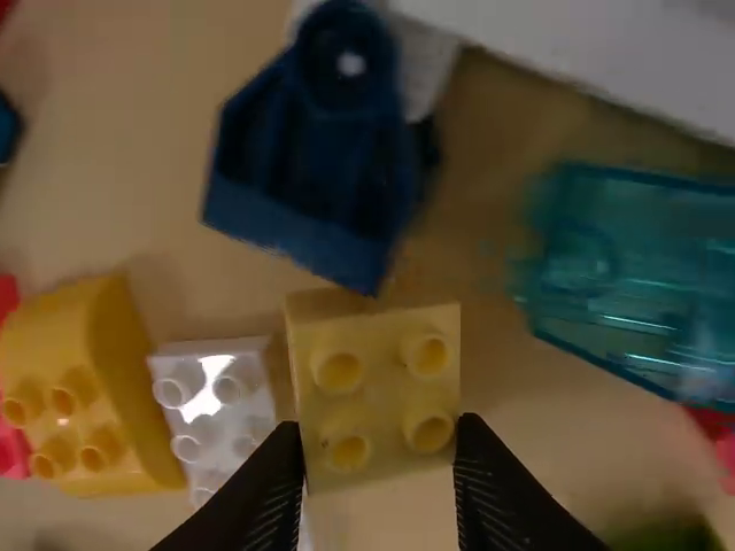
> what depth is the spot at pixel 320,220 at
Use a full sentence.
Along the camera's viewing axis, the spot at pixel 320,220 is 0.070 metres out.
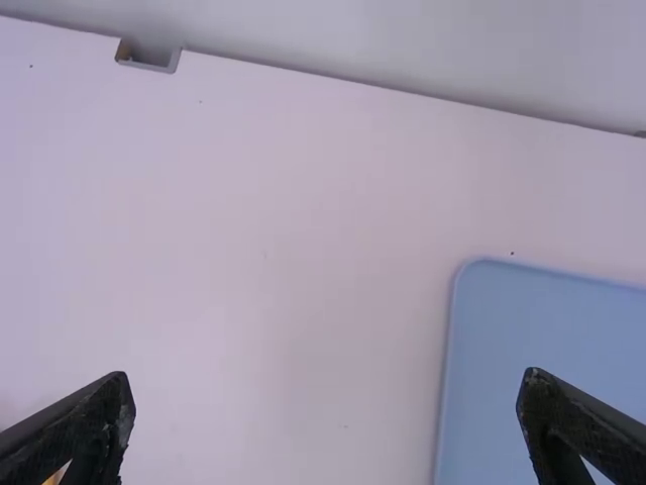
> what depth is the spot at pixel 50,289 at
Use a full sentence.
Along the camera's viewing axis, the spot at pixel 50,289 is 0.355 metres out.
